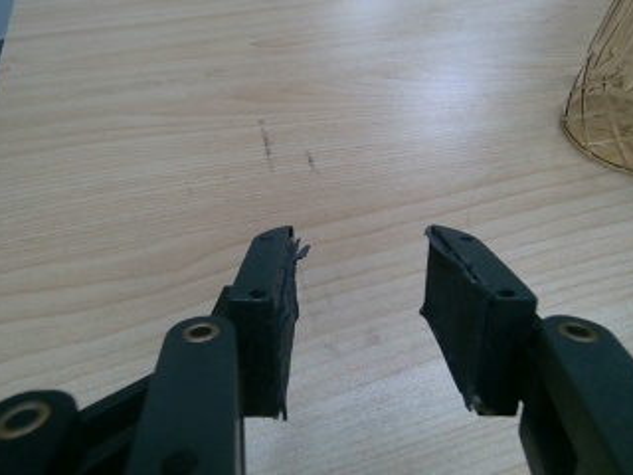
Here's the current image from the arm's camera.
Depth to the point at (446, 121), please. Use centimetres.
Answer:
It's about 24.6 cm away.
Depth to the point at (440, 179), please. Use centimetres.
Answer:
It's about 21.9 cm away.
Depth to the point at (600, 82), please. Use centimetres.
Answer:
It's about 21.7 cm away.
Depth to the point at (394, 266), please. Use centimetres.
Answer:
It's about 18.7 cm away.
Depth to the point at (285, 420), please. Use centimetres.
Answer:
It's about 14.8 cm away.
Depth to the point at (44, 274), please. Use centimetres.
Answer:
It's about 17.9 cm away.
